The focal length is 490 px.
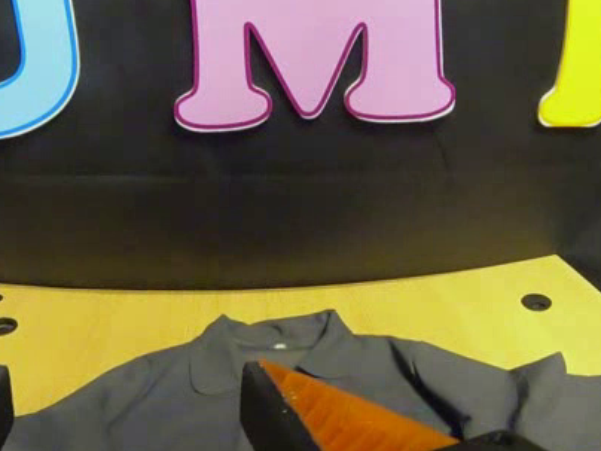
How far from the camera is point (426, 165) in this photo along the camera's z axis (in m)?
0.633

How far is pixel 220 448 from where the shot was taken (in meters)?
0.449

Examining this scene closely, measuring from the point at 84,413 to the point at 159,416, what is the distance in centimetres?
8.4

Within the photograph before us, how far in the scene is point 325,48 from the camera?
51.8 cm

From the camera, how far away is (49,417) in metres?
0.444

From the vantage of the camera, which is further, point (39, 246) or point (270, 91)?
point (39, 246)

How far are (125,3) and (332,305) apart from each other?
54.5 cm

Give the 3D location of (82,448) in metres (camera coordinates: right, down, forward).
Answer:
(-0.194, 0.270, 0.406)

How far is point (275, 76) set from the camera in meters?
0.530

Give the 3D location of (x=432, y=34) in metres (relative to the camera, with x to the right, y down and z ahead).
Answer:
(0.178, -0.244, 0.528)

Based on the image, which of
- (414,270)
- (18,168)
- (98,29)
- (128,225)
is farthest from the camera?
(414,270)

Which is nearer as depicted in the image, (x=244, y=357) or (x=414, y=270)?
(x=244, y=357)

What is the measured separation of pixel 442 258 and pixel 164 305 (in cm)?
43.5

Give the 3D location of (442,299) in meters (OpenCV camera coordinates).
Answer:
(0.231, 0.134, 0.729)

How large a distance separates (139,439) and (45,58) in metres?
0.503

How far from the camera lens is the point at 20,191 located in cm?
55.7

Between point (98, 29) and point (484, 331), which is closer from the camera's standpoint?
point (98, 29)

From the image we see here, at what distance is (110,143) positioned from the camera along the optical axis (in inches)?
21.26

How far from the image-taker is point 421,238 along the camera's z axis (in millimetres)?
707

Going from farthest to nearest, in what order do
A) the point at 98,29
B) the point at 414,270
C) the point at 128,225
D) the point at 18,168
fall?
the point at 414,270
the point at 128,225
the point at 18,168
the point at 98,29

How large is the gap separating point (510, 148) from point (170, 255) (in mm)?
518

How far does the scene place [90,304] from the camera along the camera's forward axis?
0.681m

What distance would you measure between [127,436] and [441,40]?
61.4cm
